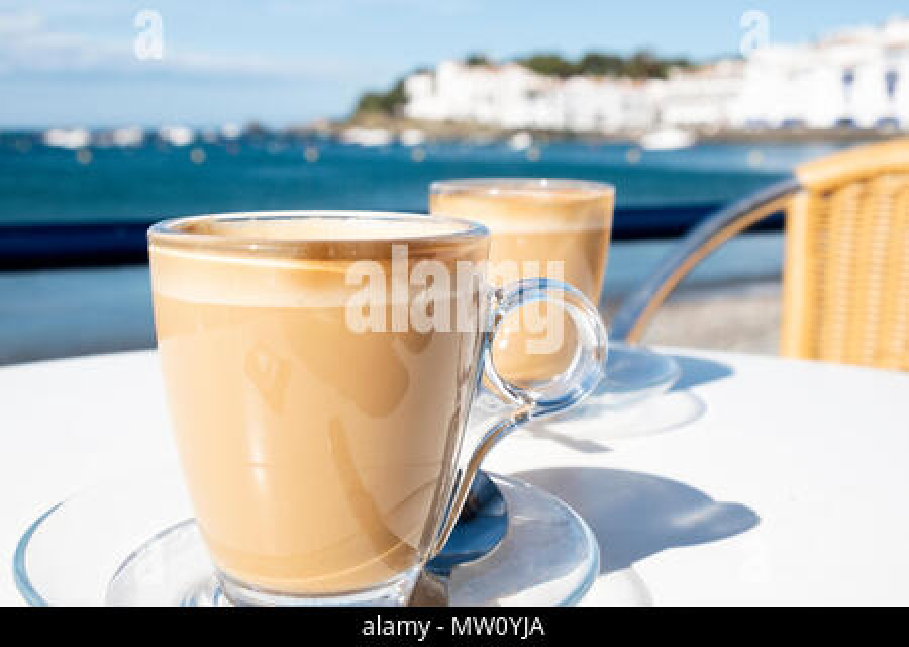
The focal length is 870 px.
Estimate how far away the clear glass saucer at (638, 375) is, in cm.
78.6
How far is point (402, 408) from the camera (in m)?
0.378
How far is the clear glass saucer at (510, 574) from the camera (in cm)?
42.9
